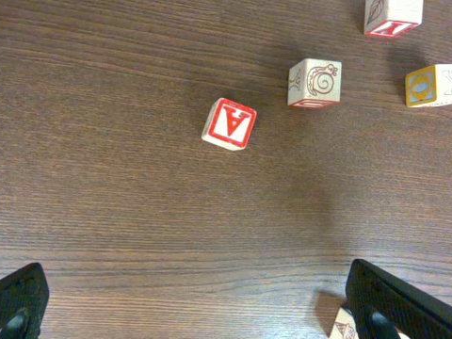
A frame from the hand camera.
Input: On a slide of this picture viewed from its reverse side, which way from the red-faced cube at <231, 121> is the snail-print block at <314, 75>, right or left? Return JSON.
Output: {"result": "left"}
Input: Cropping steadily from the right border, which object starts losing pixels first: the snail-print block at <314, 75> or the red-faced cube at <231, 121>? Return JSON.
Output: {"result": "the snail-print block"}
